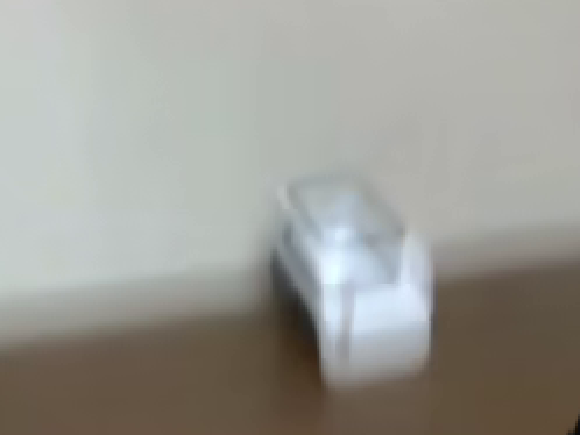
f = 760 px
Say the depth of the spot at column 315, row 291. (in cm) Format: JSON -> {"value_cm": 54.7}
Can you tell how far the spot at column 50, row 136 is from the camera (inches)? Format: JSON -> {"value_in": 23.1}
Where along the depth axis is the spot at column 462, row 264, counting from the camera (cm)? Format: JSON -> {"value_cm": 68.2}
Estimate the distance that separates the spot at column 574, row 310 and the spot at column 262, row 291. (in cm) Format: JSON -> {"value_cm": 23.7}
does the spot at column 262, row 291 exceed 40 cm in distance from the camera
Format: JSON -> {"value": true}
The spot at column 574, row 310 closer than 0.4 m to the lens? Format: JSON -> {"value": false}
